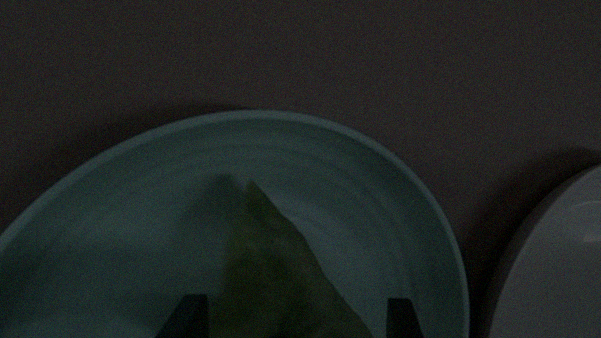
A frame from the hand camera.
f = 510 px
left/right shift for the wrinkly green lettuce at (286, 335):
Left: 4 millimeters.
